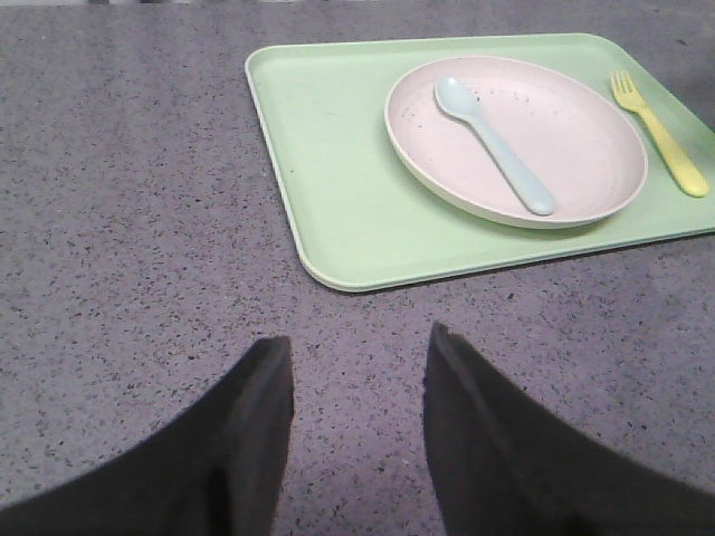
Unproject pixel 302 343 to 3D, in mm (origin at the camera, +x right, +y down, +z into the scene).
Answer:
(-31, 56, 305)

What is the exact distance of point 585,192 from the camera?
1.337 feet

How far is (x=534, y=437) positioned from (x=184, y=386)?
0.782ft

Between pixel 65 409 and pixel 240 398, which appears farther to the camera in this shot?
pixel 65 409

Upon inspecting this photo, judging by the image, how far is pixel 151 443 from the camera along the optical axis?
76mm

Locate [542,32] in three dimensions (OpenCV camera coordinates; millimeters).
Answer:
(197, -225, 591)

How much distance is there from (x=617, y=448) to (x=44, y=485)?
27.8 cm

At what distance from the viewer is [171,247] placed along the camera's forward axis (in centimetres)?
33.9

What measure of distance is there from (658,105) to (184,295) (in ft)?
1.49

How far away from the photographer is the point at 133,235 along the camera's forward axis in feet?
1.12

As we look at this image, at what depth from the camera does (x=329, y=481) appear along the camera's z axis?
10.24 inches

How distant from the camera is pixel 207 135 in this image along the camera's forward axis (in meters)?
0.41

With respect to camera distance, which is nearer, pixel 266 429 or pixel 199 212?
pixel 266 429

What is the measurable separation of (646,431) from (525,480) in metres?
0.27

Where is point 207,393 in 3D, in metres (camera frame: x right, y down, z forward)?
(-0.025, 0.025, 0.091)

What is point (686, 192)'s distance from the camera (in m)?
0.43

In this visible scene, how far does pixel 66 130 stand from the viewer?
39.9 centimetres

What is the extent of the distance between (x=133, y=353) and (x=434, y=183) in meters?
0.21

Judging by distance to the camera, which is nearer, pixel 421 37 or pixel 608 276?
pixel 608 276

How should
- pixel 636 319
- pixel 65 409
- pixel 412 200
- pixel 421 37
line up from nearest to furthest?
pixel 65 409
pixel 636 319
pixel 412 200
pixel 421 37

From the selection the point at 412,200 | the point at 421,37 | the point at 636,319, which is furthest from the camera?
the point at 421,37

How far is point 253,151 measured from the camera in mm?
407

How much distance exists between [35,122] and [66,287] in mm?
159
